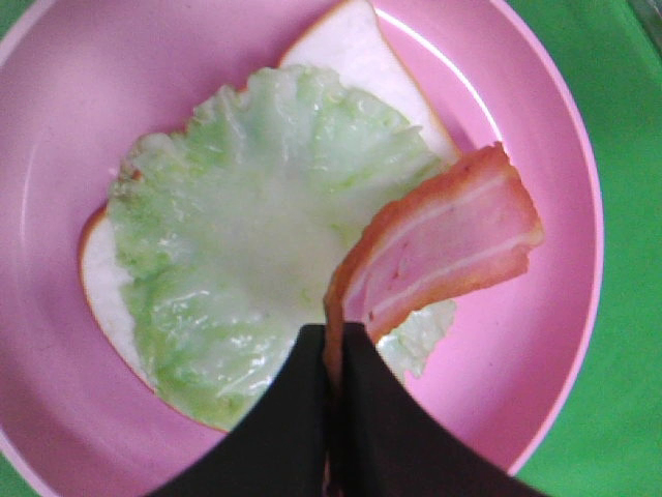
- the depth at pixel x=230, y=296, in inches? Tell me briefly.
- In this image, the depth of pixel x=230, y=296 is roughly 6.2 in.
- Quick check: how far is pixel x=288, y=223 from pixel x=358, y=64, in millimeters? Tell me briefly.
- As the crow flies, pixel x=288, y=223 to pixel x=358, y=64 is 57 mm.
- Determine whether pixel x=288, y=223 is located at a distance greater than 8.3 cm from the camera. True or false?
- true
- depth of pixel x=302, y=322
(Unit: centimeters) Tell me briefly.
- From the viewpoint of this photo, pixel x=302, y=322 is 16.4 cm away.
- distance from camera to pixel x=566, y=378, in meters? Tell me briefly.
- Along the camera's viewing axis, pixel x=566, y=378 is 0.185 m out.
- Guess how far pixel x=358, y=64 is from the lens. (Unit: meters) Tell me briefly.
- Pixel x=358, y=64 has a depth from the camera of 0.167 m.
